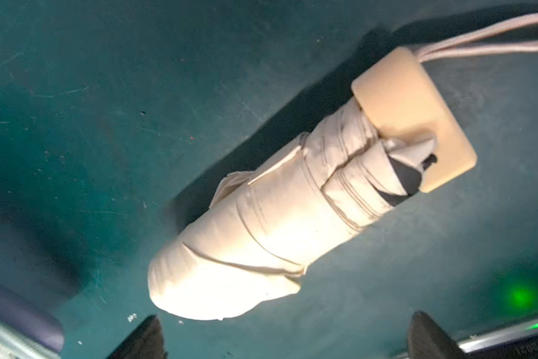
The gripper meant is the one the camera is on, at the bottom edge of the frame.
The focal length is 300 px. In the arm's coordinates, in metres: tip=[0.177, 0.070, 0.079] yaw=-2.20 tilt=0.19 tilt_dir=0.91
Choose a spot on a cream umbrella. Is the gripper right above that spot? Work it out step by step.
Cream umbrella: at (281, 229)
Going straight down, the gripper lands at: (295, 255)
Gap right in the image ≈ -0.007 m
Gap up in the image ≈ 0.012 m
Image right, in the arm's axes = (cos(yaw), sin(yaw)) = (cos(-2.20), sin(-2.20)) = (-0.589, -0.808)
Image up, in the arm's axes = (-sin(yaw), cos(yaw)) = (0.808, -0.589)
Move = gap right × image right + gap up × image up = -0.007 × (-0.589, -0.808) + 0.012 × (0.808, -0.589) = (0.014, -0.001) m
Target = tip + move = (0.177, 0.070) + (0.014, -0.001) = (0.191, 0.069) m
Length of the move = √(0.014² + (-0.001)²) = 0.014 m
Lined up (within 0.02 m)? 0.014 < 0.02, so yes
